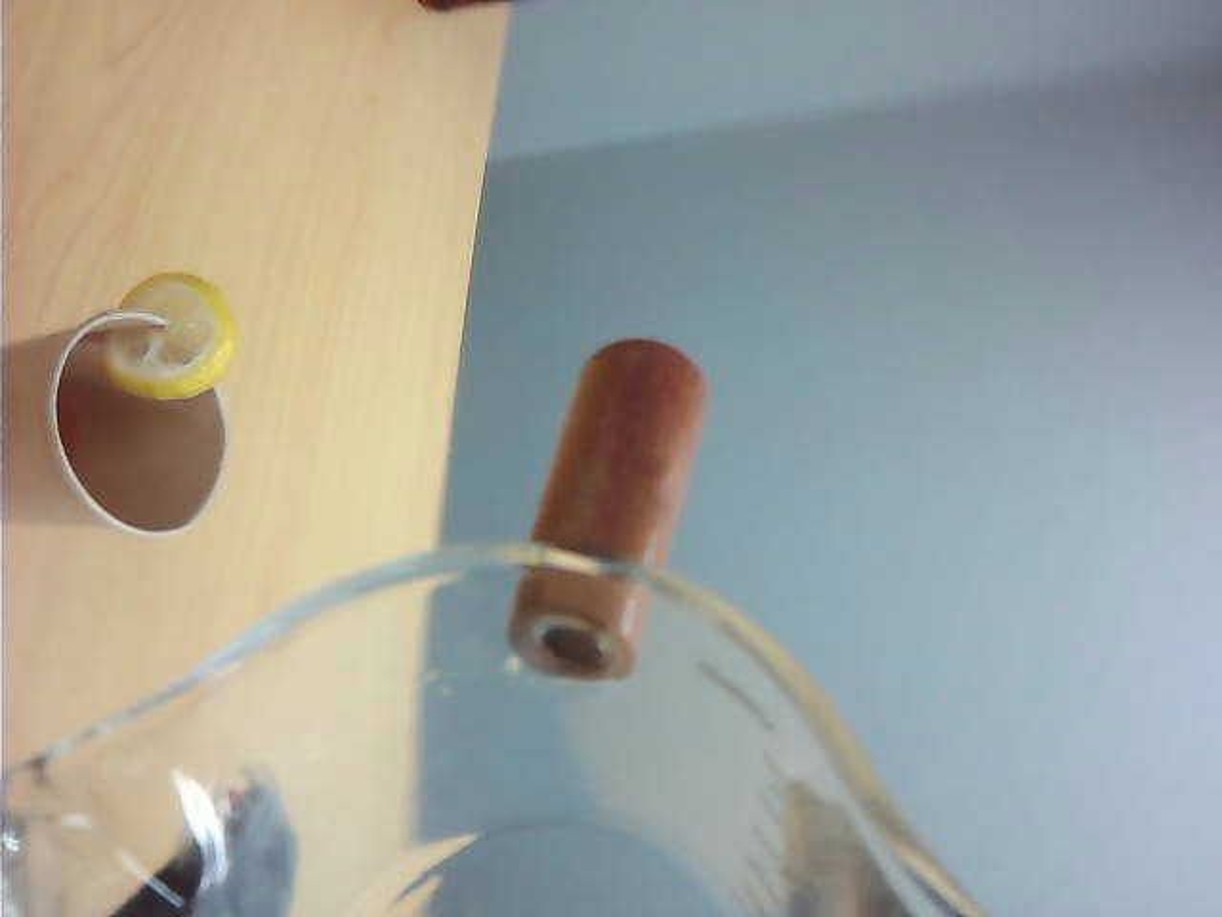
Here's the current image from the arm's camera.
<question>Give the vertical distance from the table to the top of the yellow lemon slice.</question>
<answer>around 0.105 m</answer>
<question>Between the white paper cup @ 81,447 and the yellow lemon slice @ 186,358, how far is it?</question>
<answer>around 0.067 m</answer>
